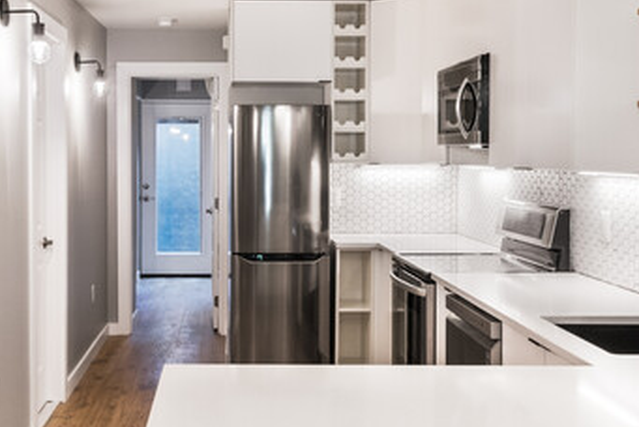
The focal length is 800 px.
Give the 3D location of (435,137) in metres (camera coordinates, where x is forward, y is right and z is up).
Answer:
(4.43, 0.65, 0.42)

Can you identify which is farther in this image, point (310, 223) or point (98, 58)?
point (98, 58)

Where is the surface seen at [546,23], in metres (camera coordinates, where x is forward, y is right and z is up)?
(2.83, 0.82, 0.69)

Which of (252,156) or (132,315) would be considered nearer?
(252,156)

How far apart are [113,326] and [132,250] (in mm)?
605

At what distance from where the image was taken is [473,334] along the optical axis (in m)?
2.75

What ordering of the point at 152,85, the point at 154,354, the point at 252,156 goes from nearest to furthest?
the point at 252,156 → the point at 154,354 → the point at 152,85

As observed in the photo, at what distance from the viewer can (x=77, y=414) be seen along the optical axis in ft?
15.0

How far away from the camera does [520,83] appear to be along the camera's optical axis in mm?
3131

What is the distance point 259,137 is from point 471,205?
1.32 m

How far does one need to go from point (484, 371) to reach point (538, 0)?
168 cm

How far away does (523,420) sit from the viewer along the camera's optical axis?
1.39m

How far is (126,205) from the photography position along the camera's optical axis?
6248 millimetres

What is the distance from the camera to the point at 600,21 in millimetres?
2553

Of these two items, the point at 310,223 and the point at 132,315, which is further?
the point at 132,315

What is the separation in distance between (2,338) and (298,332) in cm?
167

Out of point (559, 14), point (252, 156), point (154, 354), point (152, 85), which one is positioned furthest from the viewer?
point (152, 85)

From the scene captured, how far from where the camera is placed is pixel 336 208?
515cm

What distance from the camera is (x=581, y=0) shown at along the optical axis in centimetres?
256

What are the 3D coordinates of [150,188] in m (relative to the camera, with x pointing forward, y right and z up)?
(9.46, -1.91, 0.30)

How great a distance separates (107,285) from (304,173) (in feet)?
7.69

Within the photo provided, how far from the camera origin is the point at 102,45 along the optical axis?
604cm

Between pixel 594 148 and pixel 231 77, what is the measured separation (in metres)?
2.79
